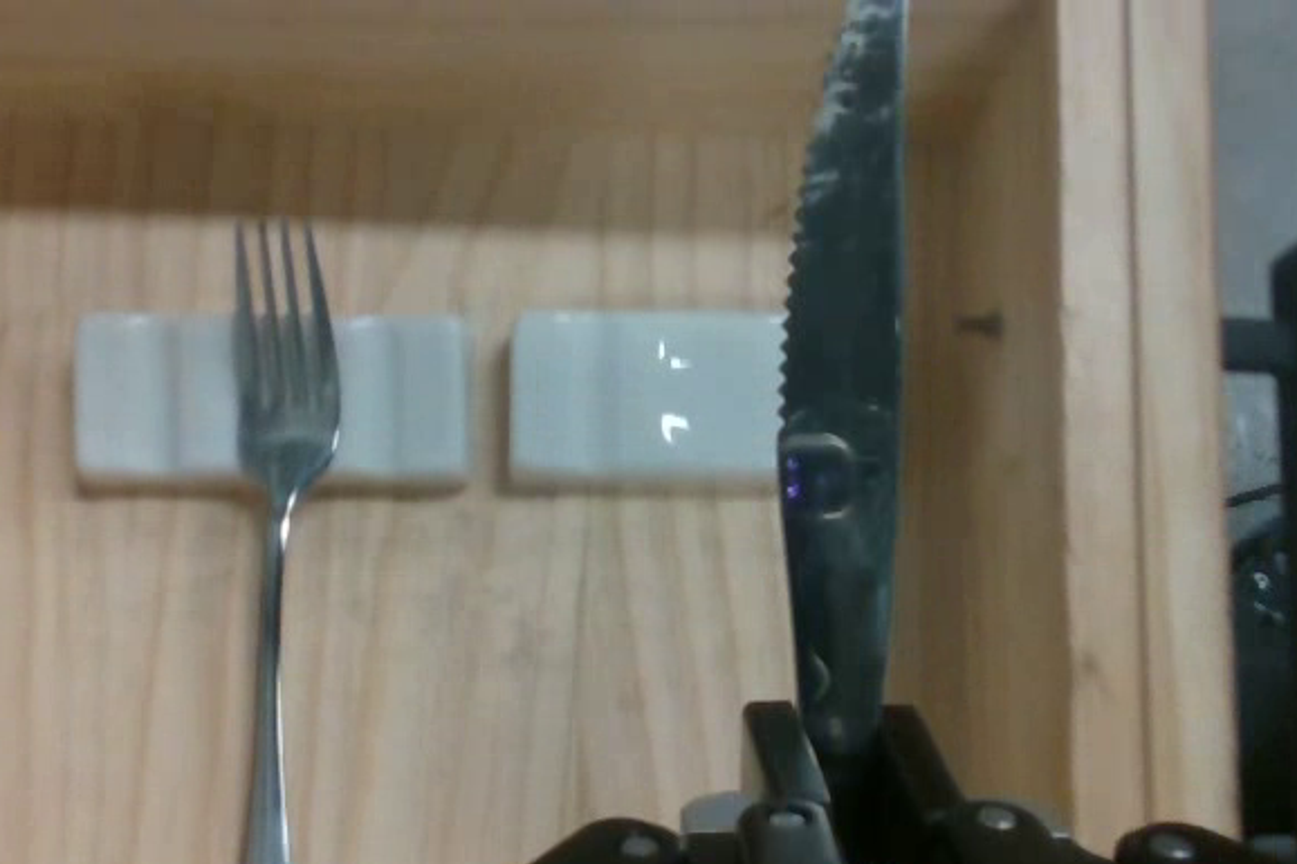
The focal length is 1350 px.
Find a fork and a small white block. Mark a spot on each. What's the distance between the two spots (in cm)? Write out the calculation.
Fork: pixel (286, 364), depth ≈ 36.2 cm
Small white block: pixel (640, 398), depth ≈ 36.5 cm
Difference in the image plane ≈ 9.5 cm
Depth difference = 36.5 − 36.2 = 0.3 cm
Total distance = √(difference in the image plane² + depth difference²) = √(9.5² + 0.3²) = 9.5 cm
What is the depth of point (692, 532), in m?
0.368
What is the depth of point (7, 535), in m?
0.368
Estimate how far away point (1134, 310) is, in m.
0.302
